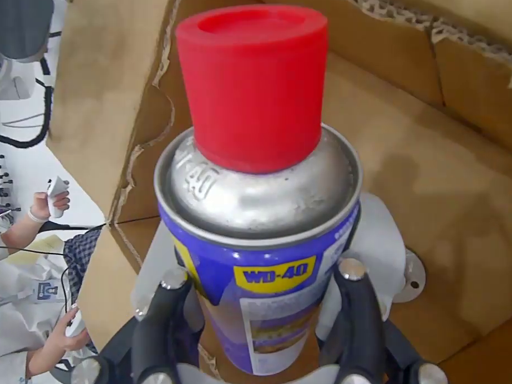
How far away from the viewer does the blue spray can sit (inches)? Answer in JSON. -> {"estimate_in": 3}
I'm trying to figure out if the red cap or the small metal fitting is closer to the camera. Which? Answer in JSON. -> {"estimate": "red cap"}
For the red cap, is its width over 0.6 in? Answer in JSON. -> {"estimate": true}
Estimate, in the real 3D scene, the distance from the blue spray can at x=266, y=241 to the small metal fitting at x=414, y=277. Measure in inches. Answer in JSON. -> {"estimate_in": 8}
